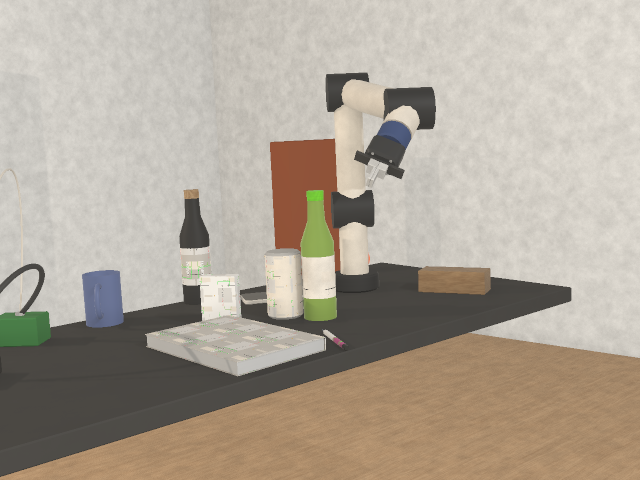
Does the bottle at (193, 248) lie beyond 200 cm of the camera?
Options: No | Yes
No
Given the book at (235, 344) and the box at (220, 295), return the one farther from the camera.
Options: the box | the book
the box
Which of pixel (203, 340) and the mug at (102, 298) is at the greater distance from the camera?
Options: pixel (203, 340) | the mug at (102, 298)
the mug at (102, 298)
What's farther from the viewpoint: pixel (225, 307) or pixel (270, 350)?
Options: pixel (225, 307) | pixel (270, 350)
pixel (225, 307)
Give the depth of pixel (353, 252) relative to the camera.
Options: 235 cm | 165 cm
165 cm
